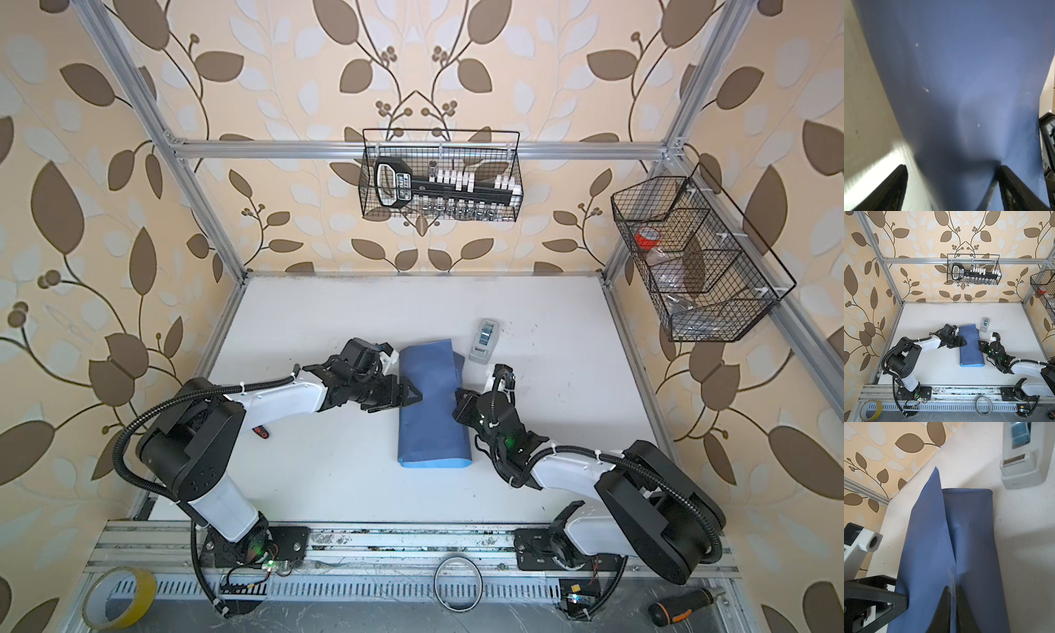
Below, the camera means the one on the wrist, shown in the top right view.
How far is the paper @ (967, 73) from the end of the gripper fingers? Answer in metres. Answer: 0.078 metres
